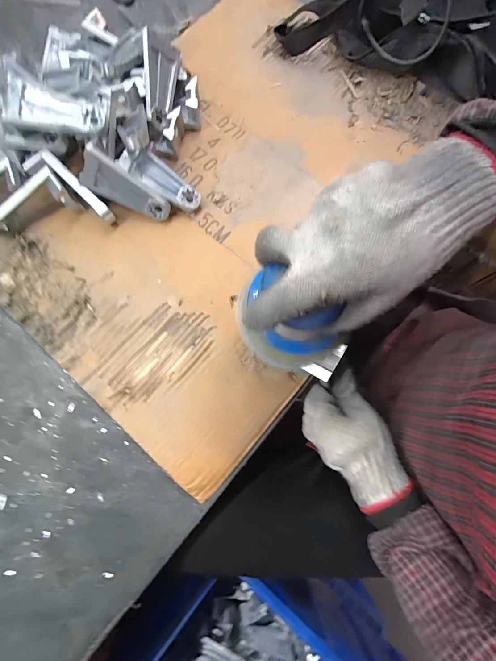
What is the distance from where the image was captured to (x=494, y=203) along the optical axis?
192 mm

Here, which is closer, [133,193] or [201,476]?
[201,476]

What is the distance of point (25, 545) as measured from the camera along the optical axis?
0.290 m

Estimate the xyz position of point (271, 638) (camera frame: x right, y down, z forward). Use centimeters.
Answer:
(4.1, 54.1, 54.6)

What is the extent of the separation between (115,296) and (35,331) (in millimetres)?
89

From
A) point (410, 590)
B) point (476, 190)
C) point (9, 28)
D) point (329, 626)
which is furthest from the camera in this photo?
point (329, 626)

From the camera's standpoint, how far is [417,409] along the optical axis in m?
0.339

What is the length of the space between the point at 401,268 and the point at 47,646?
0.420 metres

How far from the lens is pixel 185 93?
372 millimetres

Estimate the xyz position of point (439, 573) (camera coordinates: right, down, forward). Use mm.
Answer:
(169, 216, 275)

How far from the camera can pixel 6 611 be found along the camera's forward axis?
0.276 meters

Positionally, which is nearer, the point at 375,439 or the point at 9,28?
the point at 375,439

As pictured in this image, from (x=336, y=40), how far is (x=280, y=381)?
0.448 meters

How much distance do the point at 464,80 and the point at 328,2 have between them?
20.7 cm

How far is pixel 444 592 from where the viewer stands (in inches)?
10.56

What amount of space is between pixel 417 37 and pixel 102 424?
574 mm

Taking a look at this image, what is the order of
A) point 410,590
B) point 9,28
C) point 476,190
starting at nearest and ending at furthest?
1. point 476,190
2. point 410,590
3. point 9,28

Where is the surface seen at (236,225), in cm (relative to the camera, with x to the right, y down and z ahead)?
(-1.3, -12.2, 35.8)

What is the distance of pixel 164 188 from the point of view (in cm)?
34.1

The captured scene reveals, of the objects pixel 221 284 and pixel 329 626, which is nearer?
pixel 221 284

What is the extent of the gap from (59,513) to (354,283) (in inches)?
13.29

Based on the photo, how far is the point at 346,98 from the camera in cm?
40.3

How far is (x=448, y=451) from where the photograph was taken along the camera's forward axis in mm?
273
